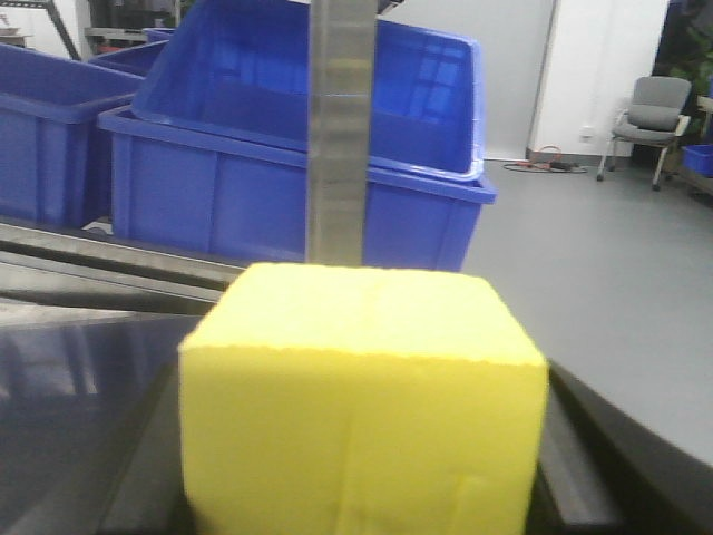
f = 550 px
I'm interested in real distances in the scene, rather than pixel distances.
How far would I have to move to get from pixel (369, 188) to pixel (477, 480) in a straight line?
57.0 cm
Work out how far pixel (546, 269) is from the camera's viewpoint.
260.9 cm
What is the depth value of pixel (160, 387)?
9.9 cm
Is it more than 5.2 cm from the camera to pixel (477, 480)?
yes
